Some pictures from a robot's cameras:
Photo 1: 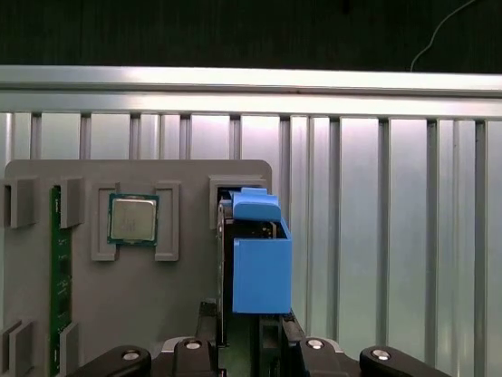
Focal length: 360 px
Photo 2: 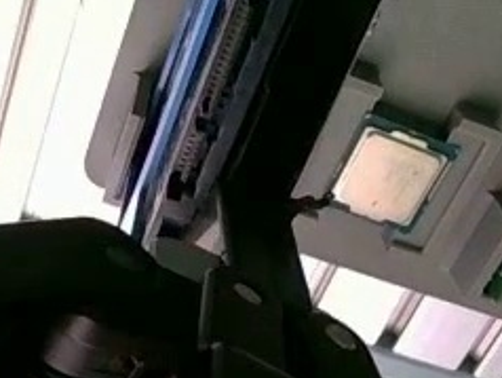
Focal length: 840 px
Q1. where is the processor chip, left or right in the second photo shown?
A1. Right.

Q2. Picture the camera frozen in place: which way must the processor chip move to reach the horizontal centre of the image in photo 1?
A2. Right.

